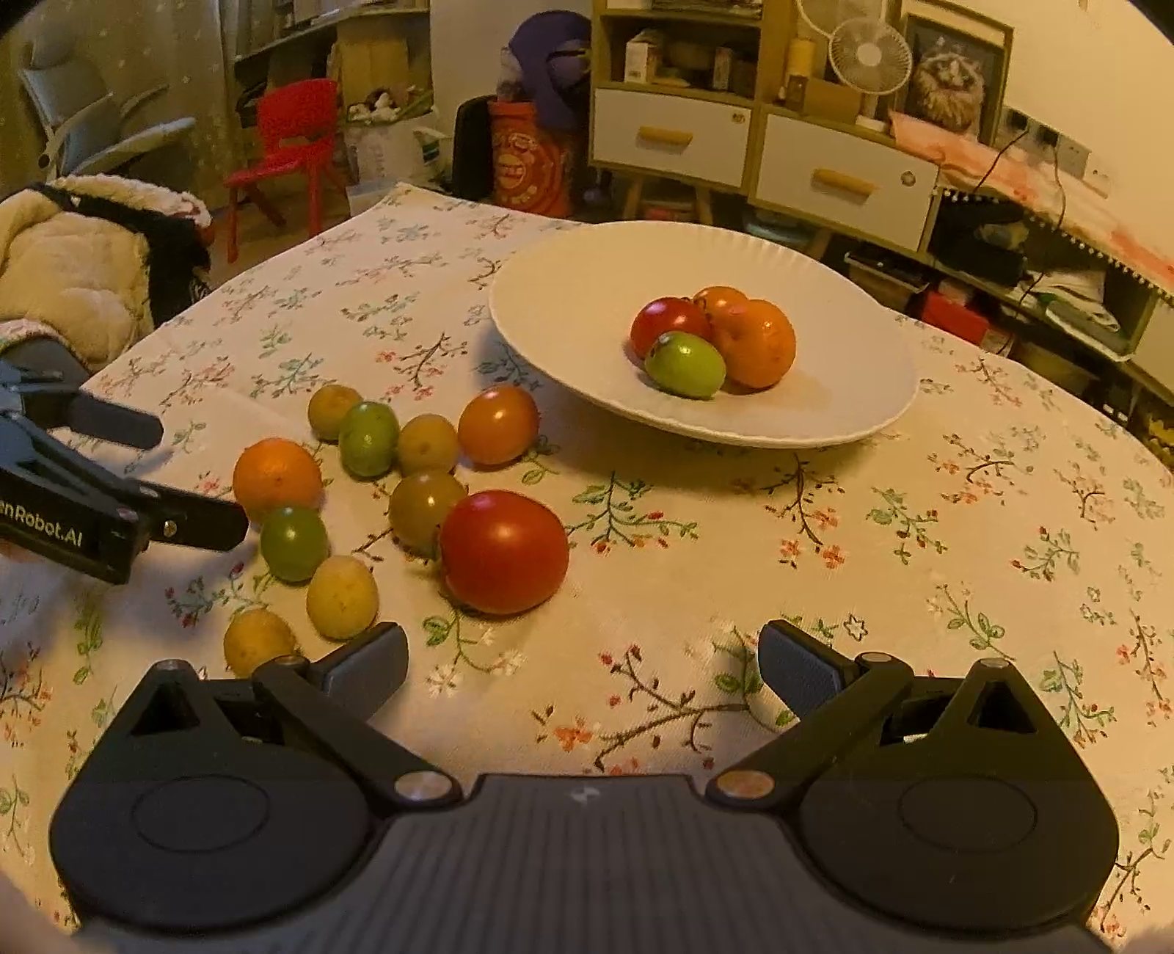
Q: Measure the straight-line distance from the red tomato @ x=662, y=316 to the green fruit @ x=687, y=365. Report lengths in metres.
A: About 0.036 metres.
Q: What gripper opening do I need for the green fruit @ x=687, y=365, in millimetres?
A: About 34 millimetres.
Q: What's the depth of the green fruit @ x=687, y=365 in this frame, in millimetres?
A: About 221 millimetres.
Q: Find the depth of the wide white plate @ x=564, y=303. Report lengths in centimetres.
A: About 26.6 centimetres.
